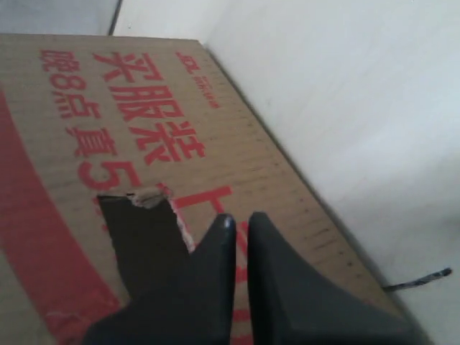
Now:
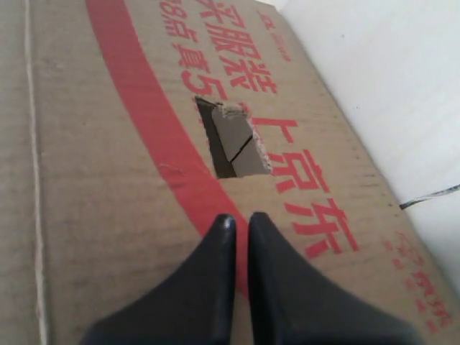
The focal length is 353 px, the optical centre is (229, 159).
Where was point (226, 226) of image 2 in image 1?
on the gripper
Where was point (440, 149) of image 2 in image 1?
[377, 241]
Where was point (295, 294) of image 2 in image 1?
on the gripper
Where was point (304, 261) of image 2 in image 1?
on the gripper
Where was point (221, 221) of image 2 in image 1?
on the gripper
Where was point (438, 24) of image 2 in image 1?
[360, 103]
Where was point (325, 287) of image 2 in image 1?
on the gripper
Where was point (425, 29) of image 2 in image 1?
[348, 105]
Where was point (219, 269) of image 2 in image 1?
on the gripper
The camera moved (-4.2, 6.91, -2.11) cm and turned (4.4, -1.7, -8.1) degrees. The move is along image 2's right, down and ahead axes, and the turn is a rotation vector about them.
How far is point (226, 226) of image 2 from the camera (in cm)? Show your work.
In image 1: it moves with the camera, so can't triangulate
Estimated depth ≈ 10.4 cm
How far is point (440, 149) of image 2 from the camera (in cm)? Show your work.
In image 1: (377, 241)
Lens distortion: small
With the camera's turn undone = (377, 241) rotated by (-4.4, 1.7, 8.1) degrees = (378, 293)
Parallax in y = 293 - 149 = 144 px
Pixels from centre = 293 - 159 = 134 px
Depth = (focal length * move down - pixels from centre * move ahead) / parallax = (353 * 6.91 - 134 * (-2.11)) / 144 = (2439.23 - (-282.74)) / 144 = 2721.97 / 144 = 18.9 cm
